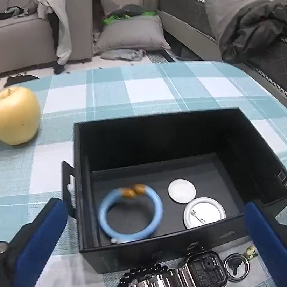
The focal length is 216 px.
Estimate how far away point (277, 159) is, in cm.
17.4
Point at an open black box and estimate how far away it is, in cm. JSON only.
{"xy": [263, 148], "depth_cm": 19.0}
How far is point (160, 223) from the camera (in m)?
0.198
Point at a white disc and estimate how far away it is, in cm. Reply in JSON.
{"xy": [182, 189], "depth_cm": 22.4}
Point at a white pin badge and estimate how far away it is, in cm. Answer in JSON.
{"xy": [204, 212], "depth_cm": 20.5}
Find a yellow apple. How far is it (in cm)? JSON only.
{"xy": [14, 119], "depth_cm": 21.4}
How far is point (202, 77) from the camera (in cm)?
43.0
